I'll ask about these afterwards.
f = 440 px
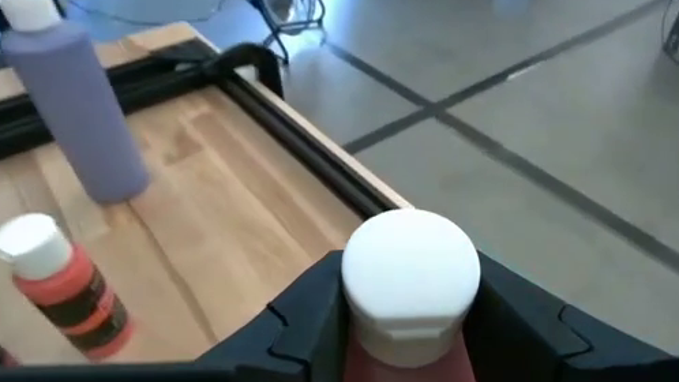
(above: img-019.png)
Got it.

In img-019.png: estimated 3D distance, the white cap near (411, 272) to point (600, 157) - 191 centimetres.
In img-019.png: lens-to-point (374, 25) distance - 259 centimetres.
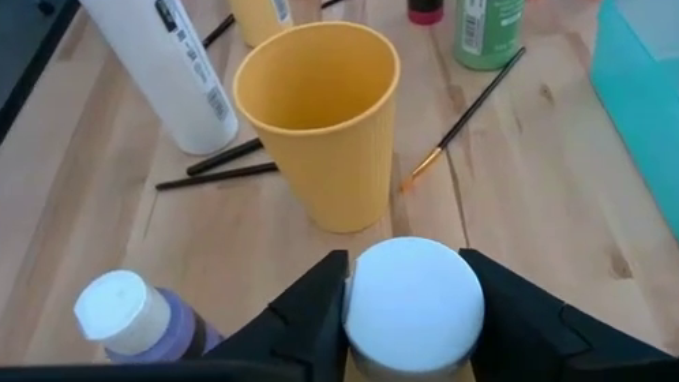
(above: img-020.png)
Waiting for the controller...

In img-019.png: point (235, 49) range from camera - 48 centimetres.
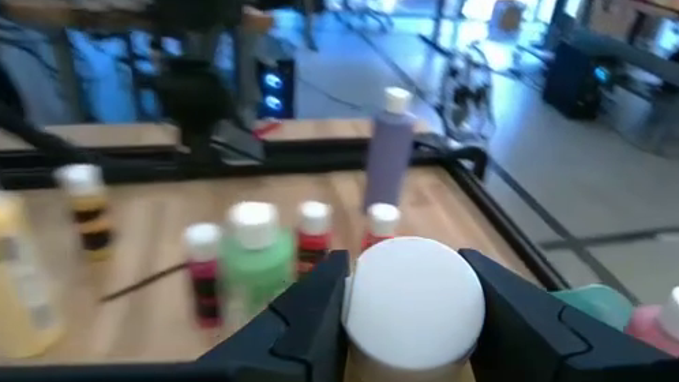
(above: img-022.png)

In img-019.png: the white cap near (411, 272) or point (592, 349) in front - Point (592, 349).
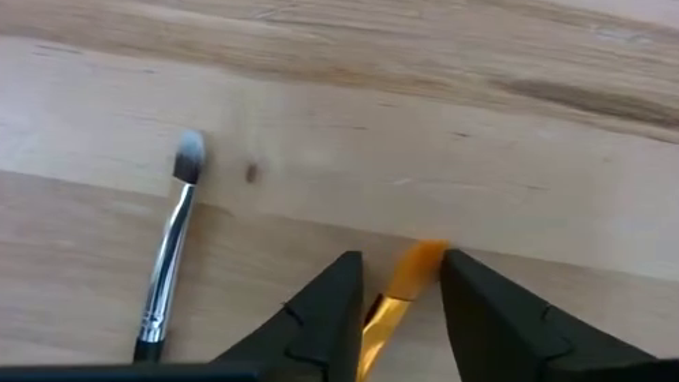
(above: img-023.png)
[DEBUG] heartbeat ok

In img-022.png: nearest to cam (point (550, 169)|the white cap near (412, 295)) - The white cap near (412, 295).
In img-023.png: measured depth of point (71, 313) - 11 centimetres.
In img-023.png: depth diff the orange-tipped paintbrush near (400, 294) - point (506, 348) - 4 centimetres.
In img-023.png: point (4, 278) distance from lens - 11 centimetres.
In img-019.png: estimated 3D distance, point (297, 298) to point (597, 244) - 156 centimetres.
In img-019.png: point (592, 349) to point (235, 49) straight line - 48 centimetres.
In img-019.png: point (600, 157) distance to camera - 169 centimetres.
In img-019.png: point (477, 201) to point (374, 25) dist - 147 centimetres.
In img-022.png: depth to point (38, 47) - 149 centimetres.
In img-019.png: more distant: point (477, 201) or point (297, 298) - Point (477, 201).
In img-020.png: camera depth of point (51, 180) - 35 centimetres.
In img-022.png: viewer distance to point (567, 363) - 6 centimetres.
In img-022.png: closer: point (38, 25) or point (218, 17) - Point (218, 17).
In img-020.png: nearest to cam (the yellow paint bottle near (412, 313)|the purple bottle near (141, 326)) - The yellow paint bottle.
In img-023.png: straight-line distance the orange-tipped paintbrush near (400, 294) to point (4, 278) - 10 centimetres.
